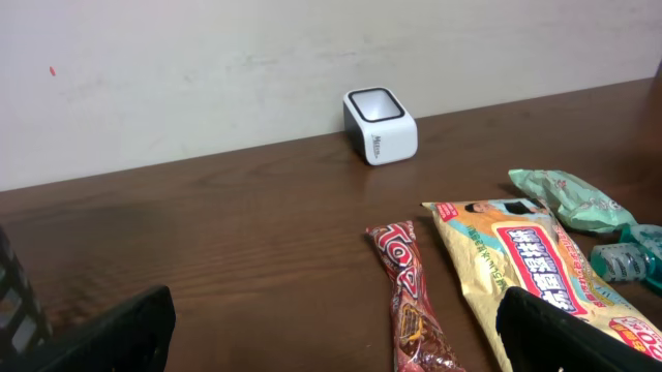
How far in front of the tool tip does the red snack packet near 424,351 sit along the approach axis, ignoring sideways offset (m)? About 0.089 m, forward only.
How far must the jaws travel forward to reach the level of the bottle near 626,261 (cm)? About 15.8 cm.
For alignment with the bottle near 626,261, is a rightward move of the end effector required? Yes.
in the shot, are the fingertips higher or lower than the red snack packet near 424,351 In the shot, the fingertips appear higher than the red snack packet near 424,351.
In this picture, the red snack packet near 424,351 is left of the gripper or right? Right, judging by the image.
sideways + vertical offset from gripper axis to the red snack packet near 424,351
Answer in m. The gripper should go 0.064 m to the right and 0.136 m down.
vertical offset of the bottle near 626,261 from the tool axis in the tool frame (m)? The TCP, moving up or down in the end effector's frame to center on the bottle near 626,261, needs to go 0.112 m down.
